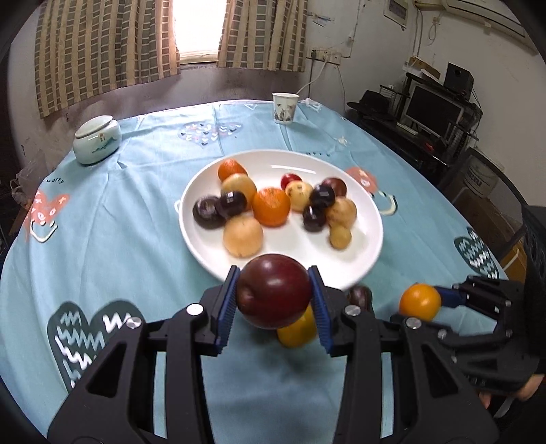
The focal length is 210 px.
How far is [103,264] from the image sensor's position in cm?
19.1

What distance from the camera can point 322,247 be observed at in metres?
0.246

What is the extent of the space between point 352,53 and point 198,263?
1.505 m

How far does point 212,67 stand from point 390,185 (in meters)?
1.039

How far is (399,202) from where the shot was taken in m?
0.333

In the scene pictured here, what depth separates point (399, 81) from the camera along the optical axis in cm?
117.6

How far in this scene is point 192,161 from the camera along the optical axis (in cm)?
36.1

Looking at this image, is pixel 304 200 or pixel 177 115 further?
pixel 177 115

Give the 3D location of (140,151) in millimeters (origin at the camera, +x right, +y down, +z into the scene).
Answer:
(-293, -146, 382)

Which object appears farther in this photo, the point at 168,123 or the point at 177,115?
the point at 177,115

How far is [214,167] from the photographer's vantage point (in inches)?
11.63

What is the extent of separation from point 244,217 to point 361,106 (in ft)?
4.283

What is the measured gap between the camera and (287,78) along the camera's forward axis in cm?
103.9

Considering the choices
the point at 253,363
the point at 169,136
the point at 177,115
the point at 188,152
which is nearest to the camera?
the point at 253,363

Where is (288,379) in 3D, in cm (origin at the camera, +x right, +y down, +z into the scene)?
(1.3, 13.9, 14.0)

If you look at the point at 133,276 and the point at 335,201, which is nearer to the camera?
the point at 133,276

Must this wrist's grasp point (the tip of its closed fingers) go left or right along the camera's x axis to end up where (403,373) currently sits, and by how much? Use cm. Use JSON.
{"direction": "right", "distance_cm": 4.6}

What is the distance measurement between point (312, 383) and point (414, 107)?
5.563ft

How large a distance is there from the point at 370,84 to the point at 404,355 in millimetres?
1640

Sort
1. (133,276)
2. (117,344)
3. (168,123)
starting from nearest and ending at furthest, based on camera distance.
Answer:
(117,344) < (133,276) < (168,123)

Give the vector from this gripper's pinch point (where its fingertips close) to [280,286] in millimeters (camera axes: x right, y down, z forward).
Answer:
(4, -4, -40)

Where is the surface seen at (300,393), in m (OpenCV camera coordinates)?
(0.024, 0.150, 0.130)

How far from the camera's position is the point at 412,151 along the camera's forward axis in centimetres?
90.7

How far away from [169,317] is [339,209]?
222 mm

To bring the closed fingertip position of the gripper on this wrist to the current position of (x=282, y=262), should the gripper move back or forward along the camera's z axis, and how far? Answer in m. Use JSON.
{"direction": "back", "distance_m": 0.030}

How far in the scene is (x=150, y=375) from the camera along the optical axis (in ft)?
0.169

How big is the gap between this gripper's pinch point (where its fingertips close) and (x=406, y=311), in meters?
0.117
